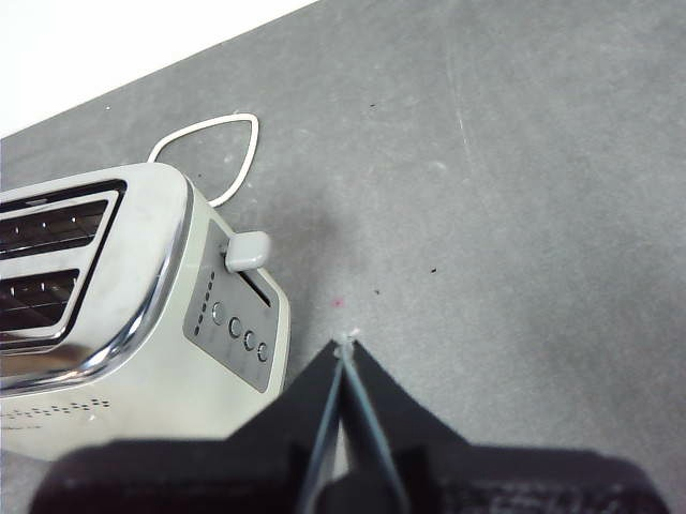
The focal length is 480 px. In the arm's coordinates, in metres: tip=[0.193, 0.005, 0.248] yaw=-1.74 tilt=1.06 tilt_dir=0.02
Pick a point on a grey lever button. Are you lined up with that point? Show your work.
Grey lever button: at (247, 251)
Where the gripper would land if lowered vertically: (461, 511)
Error right in the picture: about -0.103 m
Error up in the picture: about 0.133 m
Picture right, in the arm's axes = (cos(yaw), sin(yaw)) = (cos(-1.74), sin(-1.74)) = (-0.168, -0.986)
Picture up, in the arm's axes = (-sin(yaw), cos(yaw)) = (0.986, -0.168)
Move = error right * picture right + error up * picture up = -0.103 * (-0.168, -0.986) + 0.133 * (0.986, -0.168) = (0.148, 0.079) m
Goal = tip + move = (0.193, 0.005) + (0.148, 0.079) = (0.341, 0.084) m
Length of the move = sqrt(0.148^2 + 0.079^2) = 0.168 m
Lined up (within 0.02 m)? 0.168 >= 0.02, so no
